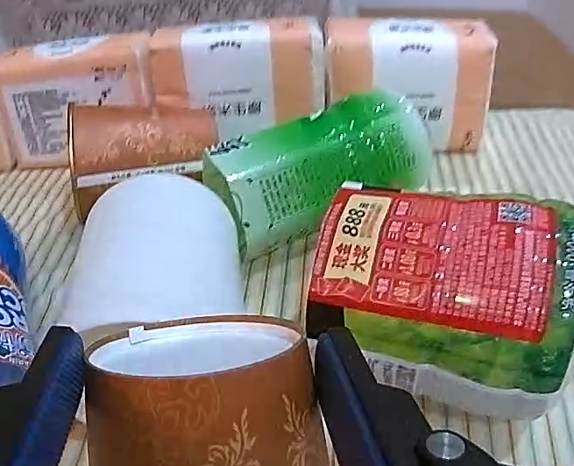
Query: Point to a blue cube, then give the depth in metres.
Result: not found
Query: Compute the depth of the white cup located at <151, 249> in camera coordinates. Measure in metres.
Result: 0.190
